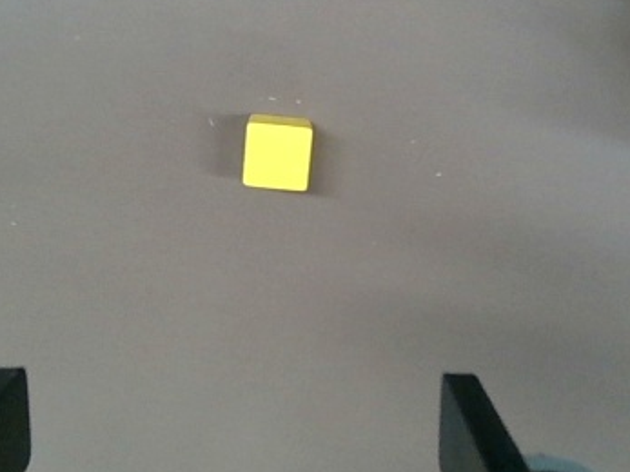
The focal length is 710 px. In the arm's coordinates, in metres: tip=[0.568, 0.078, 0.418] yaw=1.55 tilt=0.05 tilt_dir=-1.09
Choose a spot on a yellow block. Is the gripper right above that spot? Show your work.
Yellow block: at (276, 158)
Where the gripper would land: (289, 144)
Offset right in the image ≈ -0.010 m
Offset up in the image ≈ -0.011 m
Image right, in the arm's axes = (cos(yaw), sin(yaw)) = (cos(1.55), sin(1.55)) = (0.021, 1.000)
Image up, in the arm's axes = (-sin(yaw), cos(yaw)) = (-1.000, 0.021)
Move = offset right · image right + offset up · image up = -0.010 · (0.021, 1.000) + (-0.011) · (-1.000, 0.021) = (0.011, -0.010) m
Goal = tip + move = (0.568, 0.078) + (0.011, -0.010) = (0.579, 0.068) m
Length of the move = √(0.011² + (-0.010)²) = 0.015 m
Lined up (within 0.02 m)? 0.015 < 0.02, so yes
